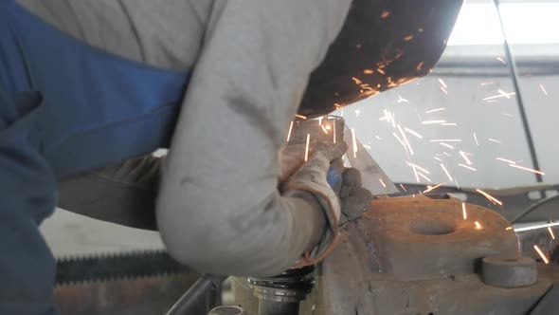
<question>How much distance lies between the work glove at column 324, row 189 and the saw blade at column 117, row 267, point to point in m? No need to be exact. Tell me briefly.</question>
<answer>Roughly 1.0 meters in a straight line.</answer>
<question>How much distance lies between the rusty metal part at column 433, row 236 and the spot at pixel column 530, row 168, point to point in m? No need to be exact. Tell me briefly.</question>
<answer>Roughly 1.3 meters in a straight line.</answer>
<question>How much distance lies between the bolt hole in metal at column 431, row 227 and the spot at pixel column 236, row 64, point to point in m? No need to be exact. Tell me briefly.</question>
<answer>Roughly 0.5 meters in a straight line.</answer>
